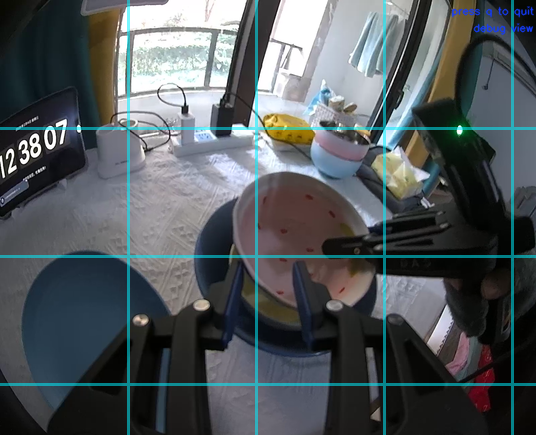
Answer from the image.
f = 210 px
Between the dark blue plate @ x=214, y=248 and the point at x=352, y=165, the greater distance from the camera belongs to the point at x=352, y=165.
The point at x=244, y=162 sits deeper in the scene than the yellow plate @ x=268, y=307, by 271 millimeters.
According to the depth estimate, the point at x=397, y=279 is 269 millimeters from the camera.
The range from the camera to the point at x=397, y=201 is 387 millimeters.
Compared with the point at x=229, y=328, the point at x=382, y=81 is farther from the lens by 1208 millimeters.
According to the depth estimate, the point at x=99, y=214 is 230 millimeters from the camera.
